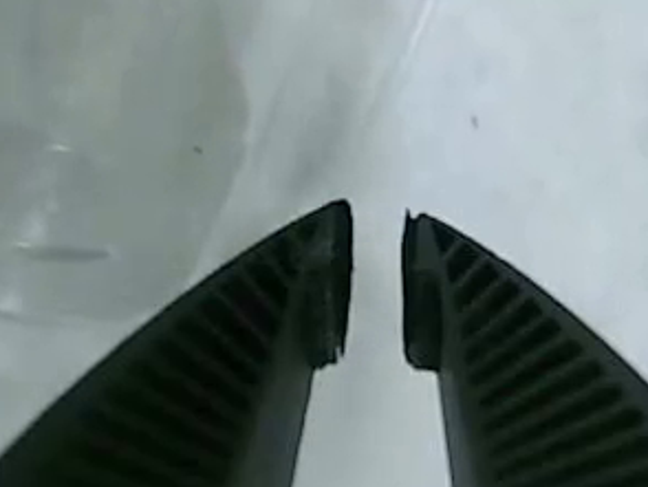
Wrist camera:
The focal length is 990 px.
Find the depth of pixel column 305, row 144.
[1] 150 mm
[2] 19 mm
[3] 38 mm
[4] 75 mm
[1] 150 mm
Find the depth of pixel column 87, row 115.
[1] 280 mm
[2] 520 mm
[3] 81 mm
[4] 151 mm
[4] 151 mm
Find the depth of pixel column 95, row 474.
[1] 59 mm
[2] 38 mm
[3] 93 mm
[4] 147 mm
[3] 93 mm
Find the depth of pixel column 1, row 166.
[1] 154 mm
[2] 335 mm
[3] 729 mm
[4] 1586 mm
[1] 154 mm
Find the depth of pixel column 239, row 408.
[1] 162 mm
[2] 63 mm
[3] 101 mm
[4] 259 mm
[3] 101 mm
